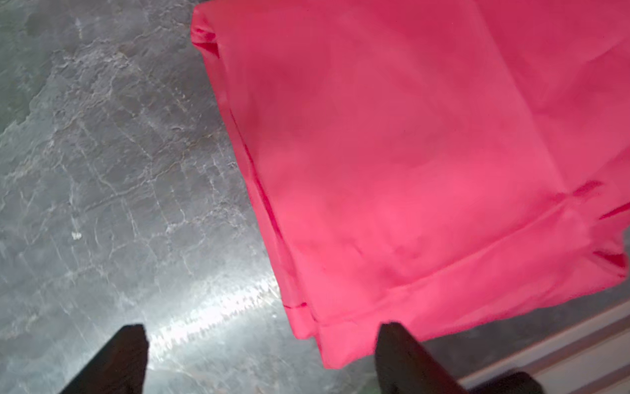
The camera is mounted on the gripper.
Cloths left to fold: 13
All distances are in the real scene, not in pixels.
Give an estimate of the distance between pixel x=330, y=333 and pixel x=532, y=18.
About 18.8 cm apart.
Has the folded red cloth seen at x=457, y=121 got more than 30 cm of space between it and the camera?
no
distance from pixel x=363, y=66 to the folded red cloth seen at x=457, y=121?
They're about 5.7 cm apart.
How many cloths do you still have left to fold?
13 cloths
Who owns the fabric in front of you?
I can't tell from the photo who owns it.
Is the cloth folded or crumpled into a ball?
The cloth is folded, with a few creases.
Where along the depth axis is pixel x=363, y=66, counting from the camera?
Close to 17.3 cm.
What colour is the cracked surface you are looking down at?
Grey
